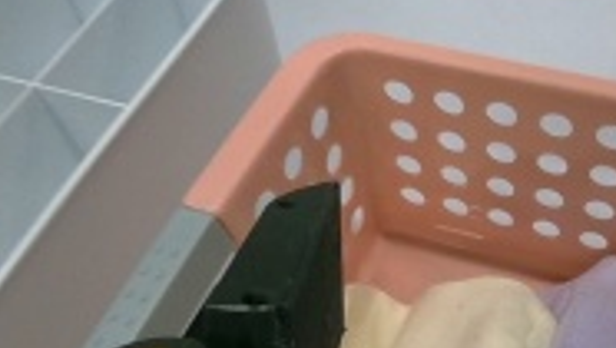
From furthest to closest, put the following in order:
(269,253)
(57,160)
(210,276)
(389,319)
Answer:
(57,160), (389,319), (210,276), (269,253)

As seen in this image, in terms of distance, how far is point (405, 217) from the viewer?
0.791ft

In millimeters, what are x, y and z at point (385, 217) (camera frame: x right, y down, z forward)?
(27, 15, 244)

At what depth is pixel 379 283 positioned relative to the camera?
0.788ft

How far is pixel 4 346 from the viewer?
0.605 ft

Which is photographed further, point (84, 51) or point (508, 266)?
point (84, 51)

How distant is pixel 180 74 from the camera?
221mm

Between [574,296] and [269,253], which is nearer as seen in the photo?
[269,253]

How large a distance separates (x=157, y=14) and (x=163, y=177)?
0.322 feet

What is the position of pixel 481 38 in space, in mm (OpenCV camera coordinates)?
(76, -59, 305)

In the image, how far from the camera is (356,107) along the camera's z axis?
0.685 ft

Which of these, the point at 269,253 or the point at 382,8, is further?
the point at 382,8

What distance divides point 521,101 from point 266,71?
116mm

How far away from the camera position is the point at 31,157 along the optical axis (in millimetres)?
260

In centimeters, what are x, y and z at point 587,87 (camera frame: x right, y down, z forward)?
(6.9, -2.1, 16.9)

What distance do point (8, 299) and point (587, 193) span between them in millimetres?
150

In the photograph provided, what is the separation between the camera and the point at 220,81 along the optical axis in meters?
0.242

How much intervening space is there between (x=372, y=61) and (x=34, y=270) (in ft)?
0.326

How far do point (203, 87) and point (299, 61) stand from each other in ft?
0.160

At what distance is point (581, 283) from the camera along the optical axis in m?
0.191

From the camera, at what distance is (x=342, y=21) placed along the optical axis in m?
0.331

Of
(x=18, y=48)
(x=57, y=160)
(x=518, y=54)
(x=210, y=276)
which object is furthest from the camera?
(x=18, y=48)
